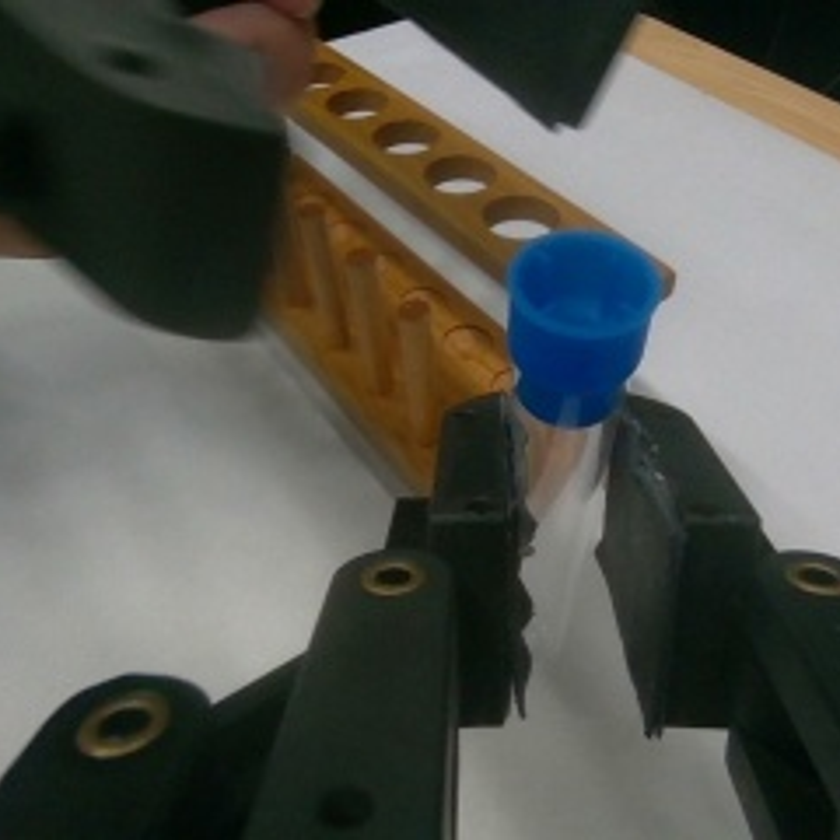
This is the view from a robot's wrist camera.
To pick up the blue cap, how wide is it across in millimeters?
12mm
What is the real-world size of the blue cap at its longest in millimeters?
19mm
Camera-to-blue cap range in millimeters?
71mm
